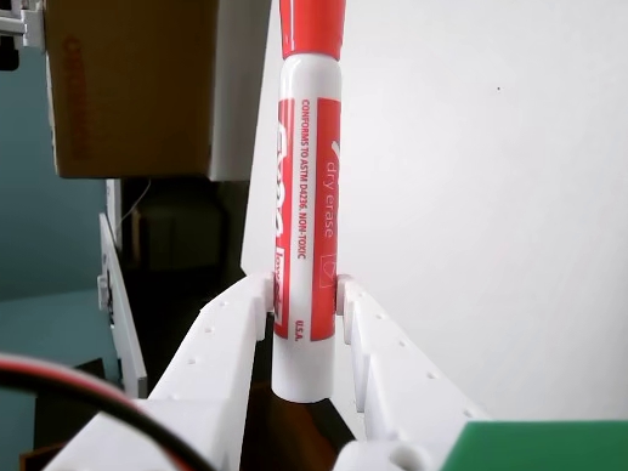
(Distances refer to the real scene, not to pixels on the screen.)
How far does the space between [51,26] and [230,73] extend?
26.8cm

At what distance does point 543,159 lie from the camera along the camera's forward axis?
21.8 cm

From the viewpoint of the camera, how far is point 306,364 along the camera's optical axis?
15.4cm

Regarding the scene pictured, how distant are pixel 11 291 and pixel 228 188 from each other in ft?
6.218

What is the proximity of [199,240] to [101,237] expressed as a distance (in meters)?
0.943

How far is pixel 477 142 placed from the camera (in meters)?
0.251

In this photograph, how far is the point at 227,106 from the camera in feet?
2.441

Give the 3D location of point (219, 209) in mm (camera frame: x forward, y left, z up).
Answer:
(3006, 678, 187)

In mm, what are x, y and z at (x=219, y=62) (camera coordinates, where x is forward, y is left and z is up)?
(721, 163, 298)

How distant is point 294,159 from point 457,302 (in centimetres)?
17.9

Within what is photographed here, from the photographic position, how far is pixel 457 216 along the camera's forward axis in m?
0.269

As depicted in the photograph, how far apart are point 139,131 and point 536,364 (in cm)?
69.2

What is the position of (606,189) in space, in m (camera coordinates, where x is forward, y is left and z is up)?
(0.194, -0.134, 0.021)

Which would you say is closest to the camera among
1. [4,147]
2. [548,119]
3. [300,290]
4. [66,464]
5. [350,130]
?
[66,464]

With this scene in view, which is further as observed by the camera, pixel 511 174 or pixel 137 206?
pixel 137 206

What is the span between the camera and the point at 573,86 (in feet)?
0.662

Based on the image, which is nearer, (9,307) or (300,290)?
(300,290)

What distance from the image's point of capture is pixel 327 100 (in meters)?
0.144

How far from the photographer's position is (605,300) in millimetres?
199

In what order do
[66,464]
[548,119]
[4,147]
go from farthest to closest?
[4,147] → [548,119] → [66,464]

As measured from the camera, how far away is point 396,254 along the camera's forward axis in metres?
0.322

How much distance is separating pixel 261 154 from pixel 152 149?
12.69 inches

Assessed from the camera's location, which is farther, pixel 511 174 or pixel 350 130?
pixel 350 130
